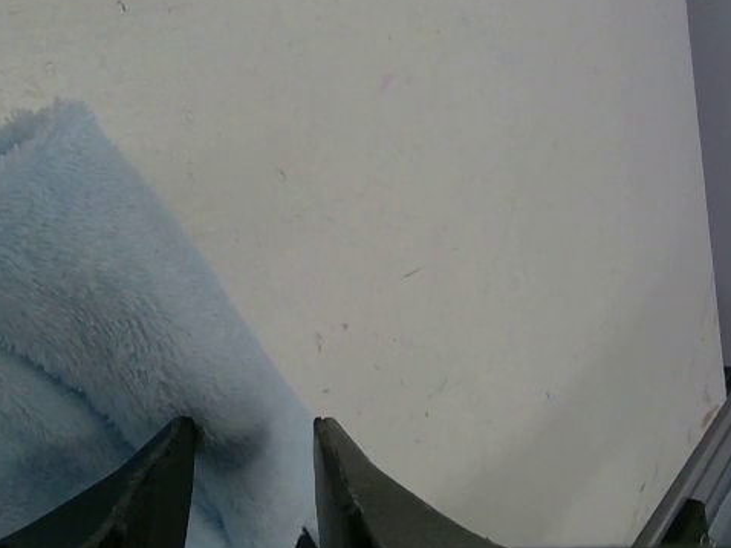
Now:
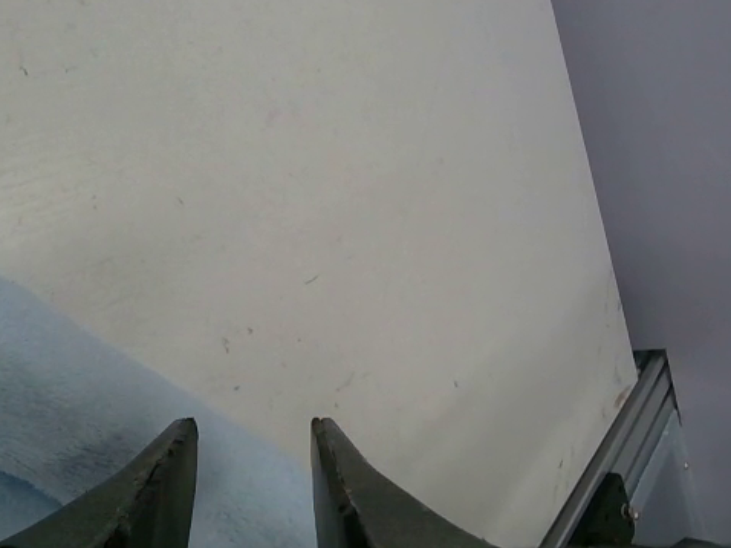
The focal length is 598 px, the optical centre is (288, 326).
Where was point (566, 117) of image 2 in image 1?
[685, 104]
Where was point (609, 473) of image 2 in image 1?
[690, 499]
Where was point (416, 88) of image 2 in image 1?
[537, 60]
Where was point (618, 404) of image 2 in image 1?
[704, 425]
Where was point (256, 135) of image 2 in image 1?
[367, 102]
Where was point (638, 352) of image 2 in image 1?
[728, 369]
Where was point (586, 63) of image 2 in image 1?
[711, 44]
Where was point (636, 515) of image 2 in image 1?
[713, 546]
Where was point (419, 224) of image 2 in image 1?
[527, 215]
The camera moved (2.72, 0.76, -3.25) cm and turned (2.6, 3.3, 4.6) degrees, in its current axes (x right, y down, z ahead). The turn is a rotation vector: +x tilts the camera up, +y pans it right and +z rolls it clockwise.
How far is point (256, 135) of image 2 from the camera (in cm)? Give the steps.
In image 1: (367, 102)
Lens distortion: small
Without the rotation = (367, 102) rotated by (-2.6, -3.3, -4.6) degrees = (315, 129)
Disparity in x = 315 - 256 = 59 px
Pixels from centre = 315 - 288 = 27 px
Depth = (focal length * move right - pixels from centre * move ahead) / disparity = (598 * 2.72 - 27 * (-3.25)) / 59 = (1626.56 - (-87.75)) / 59 = 1714.31 / 59 = 29.1 cm
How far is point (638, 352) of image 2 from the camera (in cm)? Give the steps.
In image 1: (728, 369)
Lens distortion: too large to triangulate
Depth by eye: about 67.6 cm
